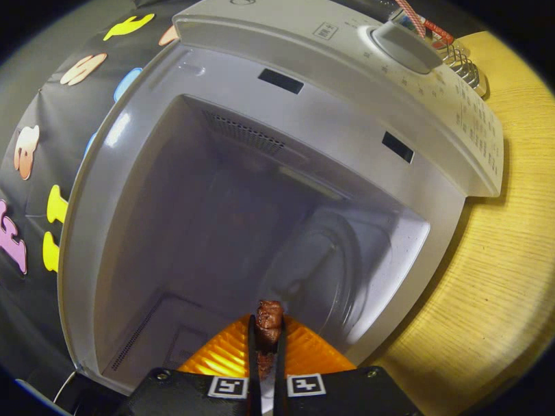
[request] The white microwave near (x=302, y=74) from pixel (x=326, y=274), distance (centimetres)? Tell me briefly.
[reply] The 3D distance between the white microwave near (x=302, y=74) and pixel (x=326, y=274) comes to 18.6 centimeters.
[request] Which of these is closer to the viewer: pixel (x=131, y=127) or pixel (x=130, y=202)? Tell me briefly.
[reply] Of pixel (x=131, y=127) and pixel (x=130, y=202), the lower depth value goes to pixel (x=131, y=127).
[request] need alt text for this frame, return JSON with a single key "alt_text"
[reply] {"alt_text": "Wrist camera view of a gripper holding a small brown object in front of an open microwave"}
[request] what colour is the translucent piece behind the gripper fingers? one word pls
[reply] Orange
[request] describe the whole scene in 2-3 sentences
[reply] A gripper holds a small, lumpy brown object at the opening of a light-coloured microwave with a round turntable inside. The microwave sits next to a light wood surface, with a control dial along its panel. On the other side is a dark surface with colourful cutout shapes on it.
